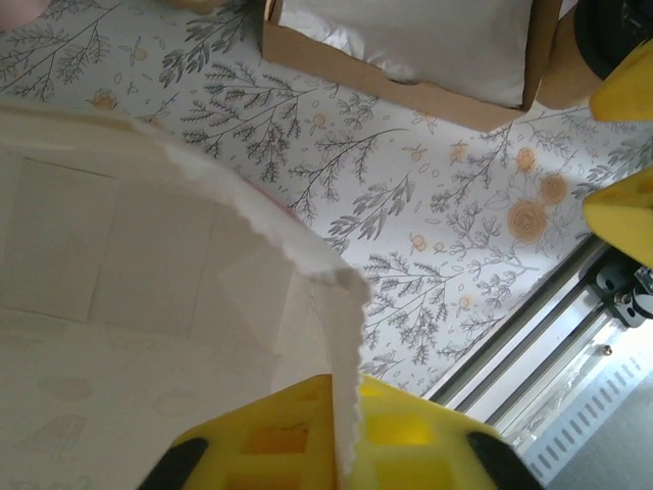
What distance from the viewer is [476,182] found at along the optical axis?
357 millimetres

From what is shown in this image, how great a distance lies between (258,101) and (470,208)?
20.6 centimetres

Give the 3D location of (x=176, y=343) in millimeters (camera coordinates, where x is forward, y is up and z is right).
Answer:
(282, -70, -110)

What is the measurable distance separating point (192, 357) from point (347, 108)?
0.760 ft

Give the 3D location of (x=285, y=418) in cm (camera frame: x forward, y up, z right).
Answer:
(7.1, -3.1, -0.8)

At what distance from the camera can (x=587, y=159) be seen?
1.236 ft

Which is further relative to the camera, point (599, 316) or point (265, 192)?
point (599, 316)

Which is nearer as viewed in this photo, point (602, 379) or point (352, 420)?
point (352, 420)

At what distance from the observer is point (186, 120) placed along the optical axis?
1.034 ft

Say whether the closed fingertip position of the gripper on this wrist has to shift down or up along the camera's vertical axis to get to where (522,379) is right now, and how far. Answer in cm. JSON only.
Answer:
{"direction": "down", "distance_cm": 8.9}

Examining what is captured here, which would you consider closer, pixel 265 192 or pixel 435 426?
pixel 435 426

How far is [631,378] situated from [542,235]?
0.558 feet

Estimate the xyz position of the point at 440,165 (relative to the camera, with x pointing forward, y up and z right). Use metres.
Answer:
(0.351, 0.070, 0.097)

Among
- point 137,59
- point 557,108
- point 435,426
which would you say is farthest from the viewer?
point 557,108

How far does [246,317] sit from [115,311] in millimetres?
91

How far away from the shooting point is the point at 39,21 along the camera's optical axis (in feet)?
0.976

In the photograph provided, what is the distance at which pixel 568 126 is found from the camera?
0.373 m

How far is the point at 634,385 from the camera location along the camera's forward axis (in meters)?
0.385

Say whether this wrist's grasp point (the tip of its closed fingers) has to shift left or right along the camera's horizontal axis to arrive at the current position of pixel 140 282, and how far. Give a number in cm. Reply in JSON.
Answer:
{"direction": "left", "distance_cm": 13.8}

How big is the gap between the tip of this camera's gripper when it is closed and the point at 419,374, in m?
0.276

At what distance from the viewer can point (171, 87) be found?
0.313 m

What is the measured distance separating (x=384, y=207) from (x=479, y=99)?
114mm

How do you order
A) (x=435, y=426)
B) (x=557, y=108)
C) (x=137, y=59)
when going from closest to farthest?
1. (x=435, y=426)
2. (x=137, y=59)
3. (x=557, y=108)

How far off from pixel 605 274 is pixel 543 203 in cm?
8.9

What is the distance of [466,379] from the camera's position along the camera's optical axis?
35.5cm

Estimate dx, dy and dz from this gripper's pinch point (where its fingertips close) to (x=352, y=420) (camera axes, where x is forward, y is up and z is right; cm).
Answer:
(-2.6, 0.5, 0.2)

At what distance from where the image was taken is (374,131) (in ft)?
1.119
